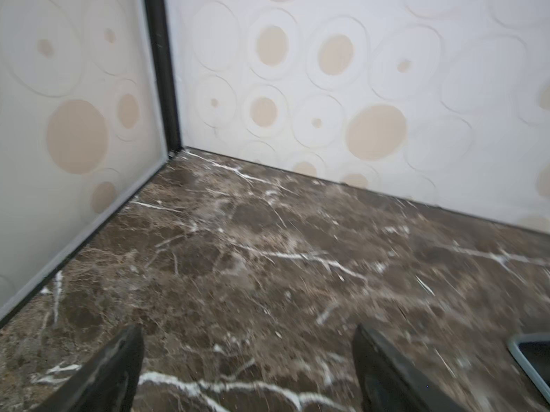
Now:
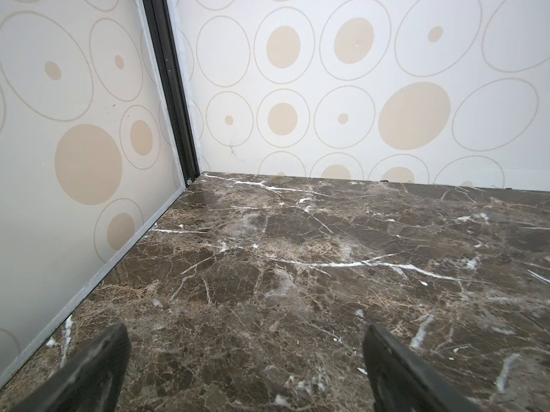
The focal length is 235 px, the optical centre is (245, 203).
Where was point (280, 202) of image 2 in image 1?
[250, 191]
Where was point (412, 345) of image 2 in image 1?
[317, 321]
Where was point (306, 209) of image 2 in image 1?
[270, 202]
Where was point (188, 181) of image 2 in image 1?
[170, 153]
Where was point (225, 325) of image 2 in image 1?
[186, 293]
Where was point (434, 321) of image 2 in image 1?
[338, 307]
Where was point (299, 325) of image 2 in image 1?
[242, 299]
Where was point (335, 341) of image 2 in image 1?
[265, 312]
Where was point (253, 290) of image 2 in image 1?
[213, 268]
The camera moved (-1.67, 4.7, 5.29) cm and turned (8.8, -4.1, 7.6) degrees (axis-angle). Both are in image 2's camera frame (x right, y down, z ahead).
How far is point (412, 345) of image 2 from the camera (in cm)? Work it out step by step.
Same point in image 1: (317, 321)
Lens distortion: small, but non-square pixels can throw off triangulation
Estimated depth ≈ 19.9 cm
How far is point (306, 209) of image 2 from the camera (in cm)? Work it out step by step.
Same point in image 1: (270, 202)
Lens distortion: small
With the camera's turn undone = (270, 202) rotated by (-8.8, 4.1, -7.6) degrees = (290, 234)
Shift in y = 234 - 209 = 25 px
Pixels from centre = 234 - 203 = 31 px
Depth = (focal length * move down - pixels from centre * move ahead) / shift = (235 * 4.7 - 31 * 5.29) / 25 = (1104.5 - 163.99) / 25 = 940.51 / 25 = 37.6 cm
